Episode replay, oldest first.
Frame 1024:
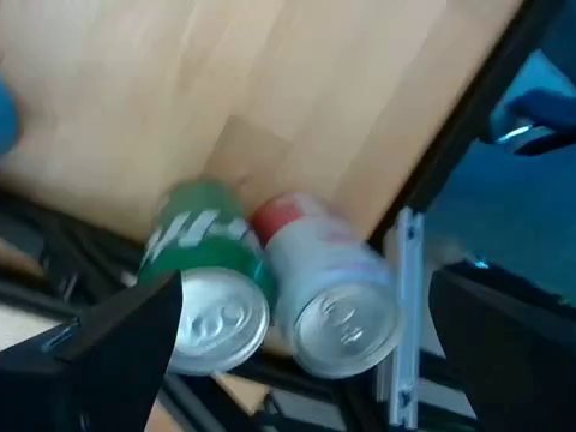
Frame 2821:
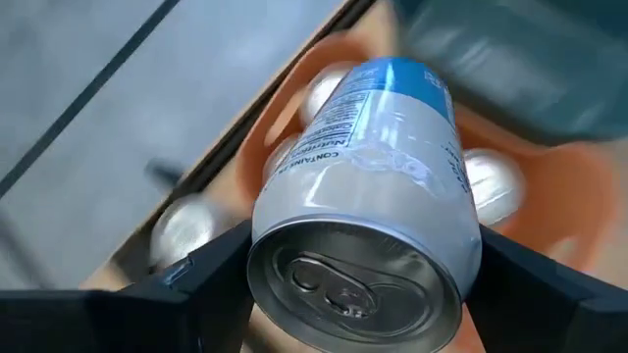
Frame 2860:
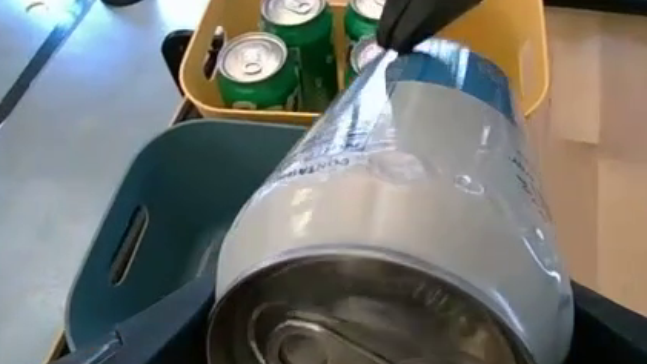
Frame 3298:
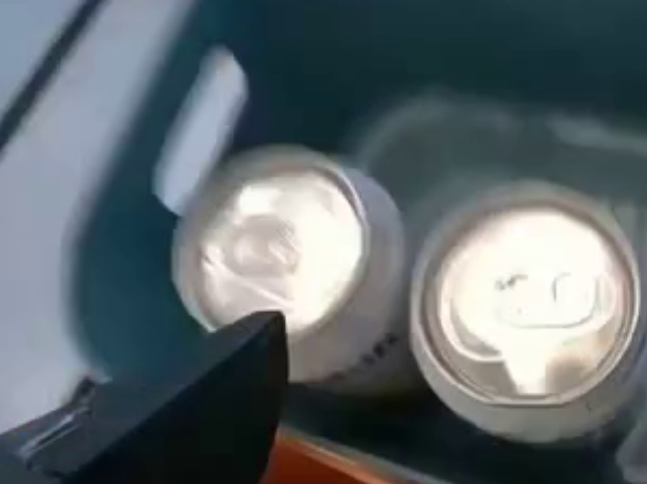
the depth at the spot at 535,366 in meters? around 0.149 m
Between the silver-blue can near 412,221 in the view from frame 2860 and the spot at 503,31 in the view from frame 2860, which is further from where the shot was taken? the spot at 503,31 in the view from frame 2860
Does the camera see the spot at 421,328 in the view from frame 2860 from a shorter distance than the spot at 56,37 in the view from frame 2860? yes
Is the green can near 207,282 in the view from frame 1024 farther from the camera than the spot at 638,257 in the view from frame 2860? no
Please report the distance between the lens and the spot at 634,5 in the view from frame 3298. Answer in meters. around 0.230 m
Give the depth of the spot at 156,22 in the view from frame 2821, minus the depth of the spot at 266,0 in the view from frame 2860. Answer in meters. 1.142 m
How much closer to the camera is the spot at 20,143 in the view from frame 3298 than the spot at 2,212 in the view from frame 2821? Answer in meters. 1.088 m
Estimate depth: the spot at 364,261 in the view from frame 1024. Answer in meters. around 0.196 m
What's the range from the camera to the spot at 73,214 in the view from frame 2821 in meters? around 1.425 m
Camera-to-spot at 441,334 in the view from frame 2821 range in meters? around 0.080 m
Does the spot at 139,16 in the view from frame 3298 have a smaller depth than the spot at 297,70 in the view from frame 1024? no
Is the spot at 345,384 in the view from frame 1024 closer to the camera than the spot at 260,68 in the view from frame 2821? yes
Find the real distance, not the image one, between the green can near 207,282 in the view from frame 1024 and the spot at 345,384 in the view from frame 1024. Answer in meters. around 0.148 m
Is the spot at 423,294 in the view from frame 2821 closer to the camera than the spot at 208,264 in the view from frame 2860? yes
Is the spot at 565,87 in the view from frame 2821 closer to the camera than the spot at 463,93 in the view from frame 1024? no
